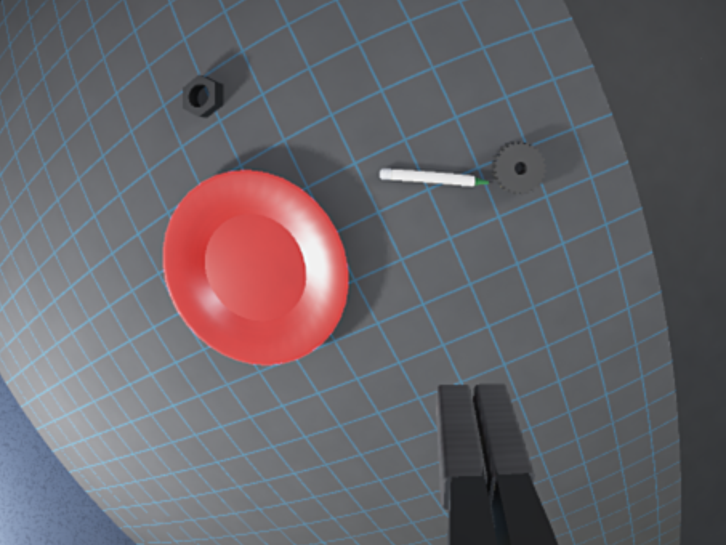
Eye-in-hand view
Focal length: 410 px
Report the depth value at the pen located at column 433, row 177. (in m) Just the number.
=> 0.32
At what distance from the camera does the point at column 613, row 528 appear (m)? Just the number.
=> 0.43
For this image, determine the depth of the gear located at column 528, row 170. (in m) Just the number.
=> 0.30
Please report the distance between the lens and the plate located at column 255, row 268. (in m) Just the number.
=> 0.36
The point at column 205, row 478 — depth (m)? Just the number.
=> 0.47
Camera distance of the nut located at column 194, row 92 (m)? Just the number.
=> 0.32
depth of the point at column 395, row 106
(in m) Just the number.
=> 0.31
